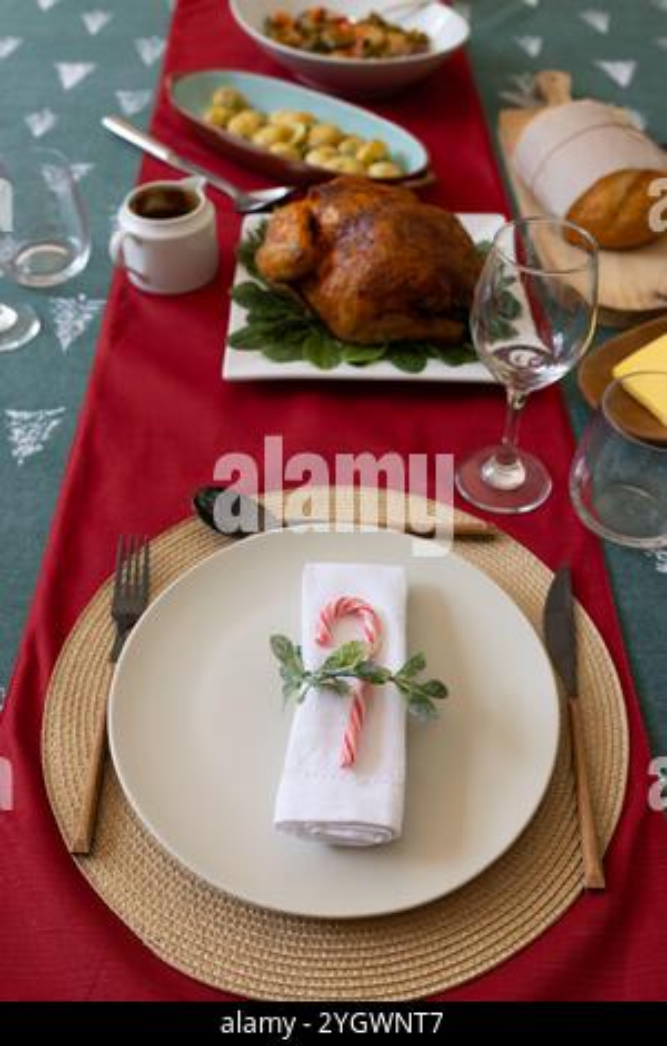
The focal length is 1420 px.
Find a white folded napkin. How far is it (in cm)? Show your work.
Position in the image: (327, 713)
Opposite edges: (339, 844), (359, 564)
Apparent size = sqrt((359 - 339)**2 + (844 - 564)**2) = 281 px
True size ~ 15.9 cm
Depth = focal length * true size / apparent size = 1420 * 15.9 / 281 = 80.3 cm
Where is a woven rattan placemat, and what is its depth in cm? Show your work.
Position in the image: (332, 944)
Opposite edges: (56, 820), (612, 833)
Apparent size = sqrt((612 - 56)**2 + (833 - 820)**2) = 556 px
True size ~ 31.4 cm
Depth = focal length * true size / apparent size = 1420 * 31.4 / 556 = 80.2 cm
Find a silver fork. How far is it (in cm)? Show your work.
Position in the image: (125, 622)
Opposite edges: (78, 853), (138, 537)
Apparent size = sqrt((138 - 78)**2 + (853 - 537)**2) = 322 px
True size ~ 21.4 cm
Depth = focal length * true size / apparent size = 1420 * 21.4 / 322 = 94.4 cm
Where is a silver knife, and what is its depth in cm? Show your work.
Position in the image: (570, 682)
Opposite edges: (556, 570), (594, 889)
Apparent size = sqrt((594 - 556)**2 + (889 - 570)**2) = 321 px
True size ~ 20.8 cm
Depth = focal length * true size / apparent size = 1420 * 20.8 / 321 = 92.0 cm
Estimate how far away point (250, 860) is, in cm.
79.0
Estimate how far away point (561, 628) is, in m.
0.923
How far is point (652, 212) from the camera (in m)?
1.252
